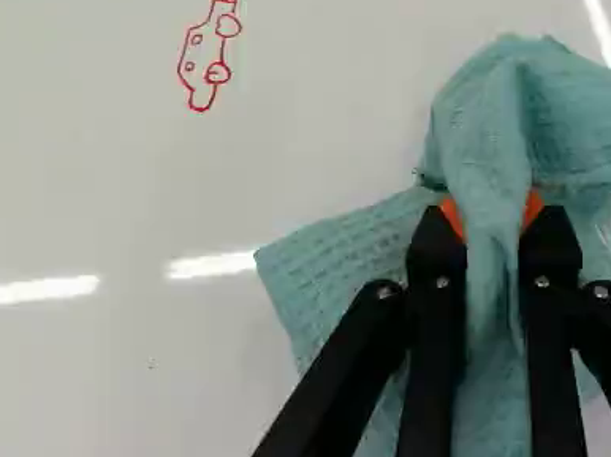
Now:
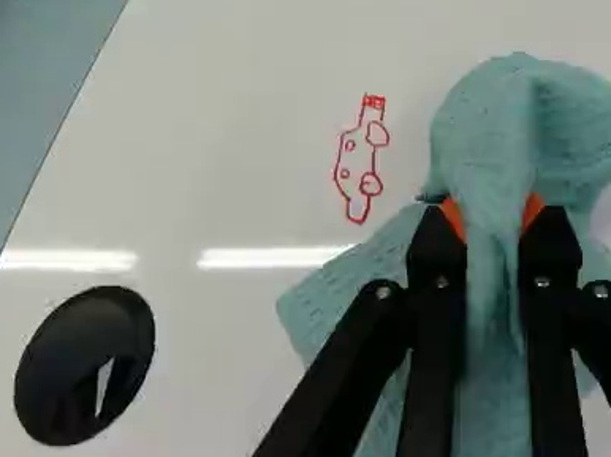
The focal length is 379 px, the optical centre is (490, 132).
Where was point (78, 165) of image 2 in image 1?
out of view
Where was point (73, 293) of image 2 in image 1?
out of view
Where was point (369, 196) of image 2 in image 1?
[216, 85]
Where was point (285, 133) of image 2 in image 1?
[125, 36]
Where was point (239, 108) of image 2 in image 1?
[77, 19]
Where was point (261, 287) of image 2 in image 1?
[93, 183]
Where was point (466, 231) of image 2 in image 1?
on the gripper
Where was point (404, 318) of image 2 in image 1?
on the gripper
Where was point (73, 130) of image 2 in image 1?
out of view
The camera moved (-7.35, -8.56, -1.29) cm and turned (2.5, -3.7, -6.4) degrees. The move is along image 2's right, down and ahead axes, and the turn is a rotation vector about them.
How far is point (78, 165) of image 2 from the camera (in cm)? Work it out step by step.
Match in image 1: out of view, so can't triangulate
Depth by eye ≈ 28.0 cm
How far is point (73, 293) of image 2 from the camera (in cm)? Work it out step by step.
Match in image 1: out of view, so can't triangulate
Depth by eye ≈ 23.6 cm
